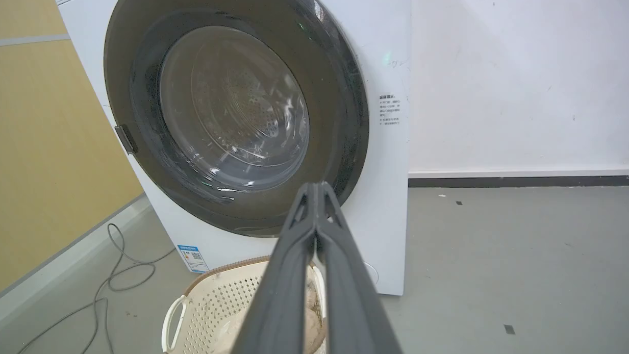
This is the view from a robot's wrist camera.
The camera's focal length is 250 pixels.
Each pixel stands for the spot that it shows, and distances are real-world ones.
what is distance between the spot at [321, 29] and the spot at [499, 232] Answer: 78.9 cm
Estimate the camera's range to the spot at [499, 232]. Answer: 74.8 cm
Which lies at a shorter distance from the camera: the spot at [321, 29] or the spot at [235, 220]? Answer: The spot at [321, 29]
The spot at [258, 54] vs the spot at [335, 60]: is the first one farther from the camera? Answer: Yep
